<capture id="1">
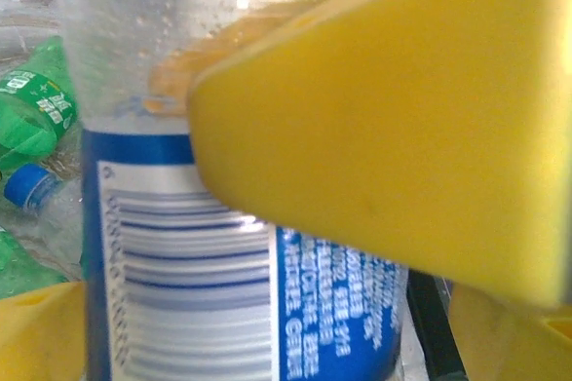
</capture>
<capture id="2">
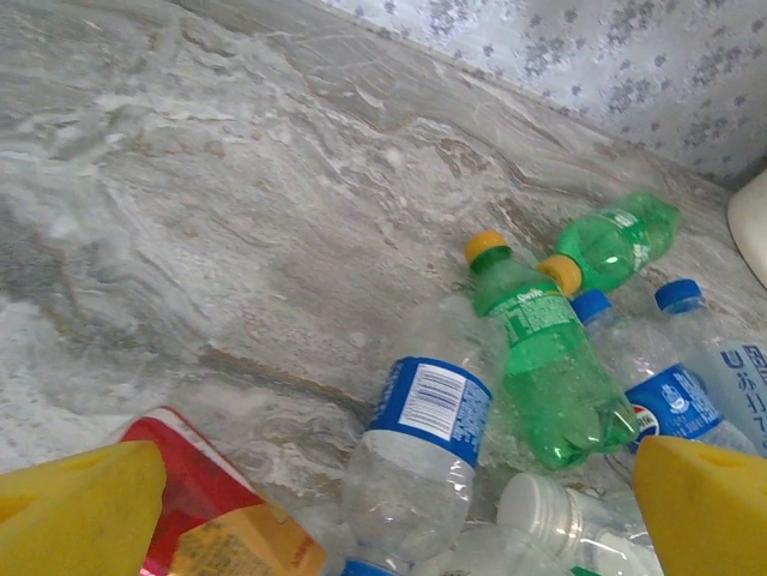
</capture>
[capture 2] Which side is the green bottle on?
Right.
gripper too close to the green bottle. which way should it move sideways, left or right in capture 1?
Right.
